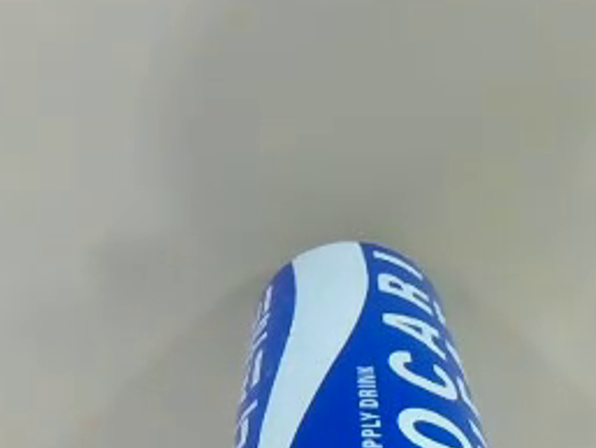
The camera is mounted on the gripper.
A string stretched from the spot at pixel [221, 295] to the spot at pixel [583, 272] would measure 106 millimeters.
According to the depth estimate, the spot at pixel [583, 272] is 236 millimeters from the camera.
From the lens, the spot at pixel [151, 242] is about 234 millimeters away.
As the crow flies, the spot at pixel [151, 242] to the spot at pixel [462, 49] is 100 millimeters.
